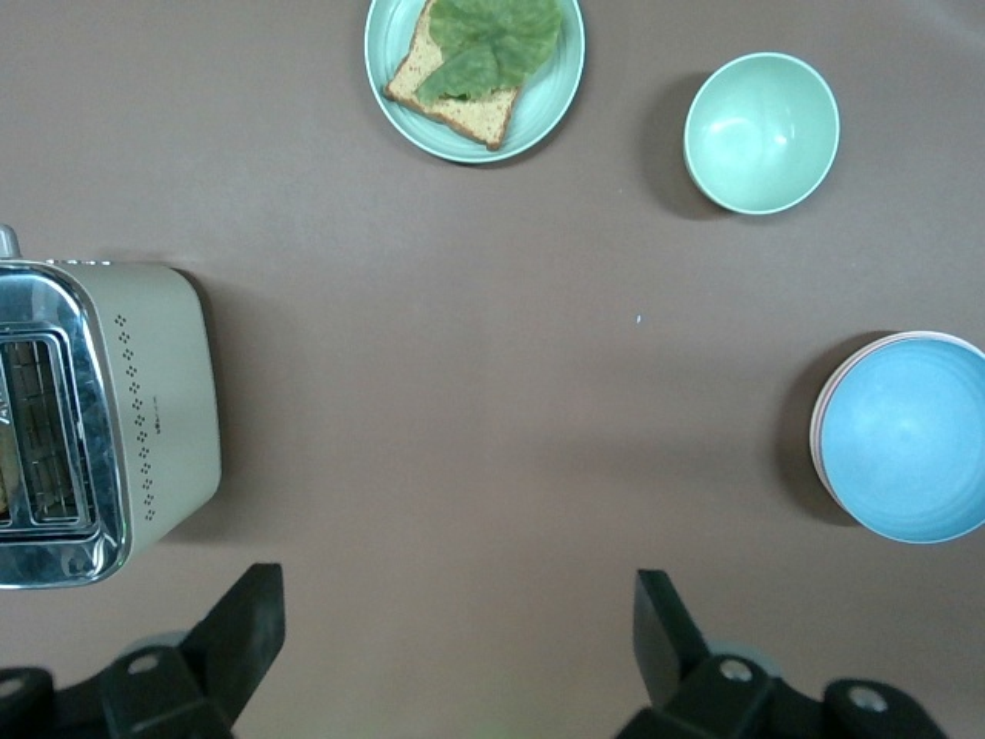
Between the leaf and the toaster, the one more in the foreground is the toaster.
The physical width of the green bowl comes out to 5.4 in.
